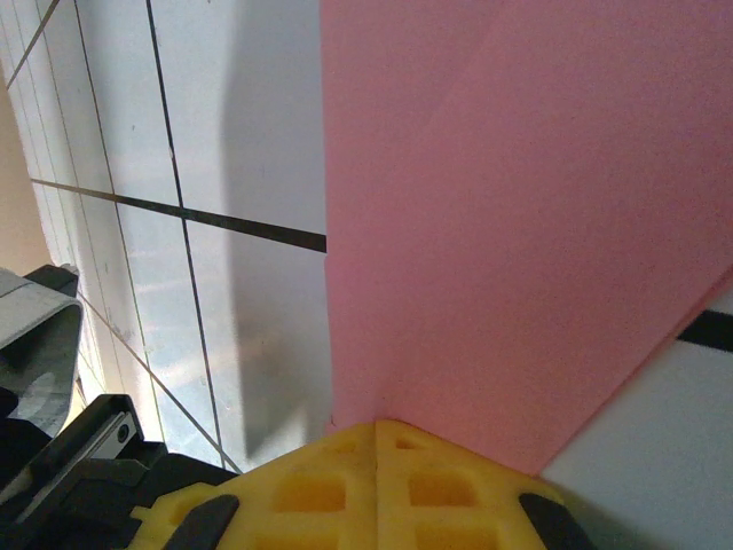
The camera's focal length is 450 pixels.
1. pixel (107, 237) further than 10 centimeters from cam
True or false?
true
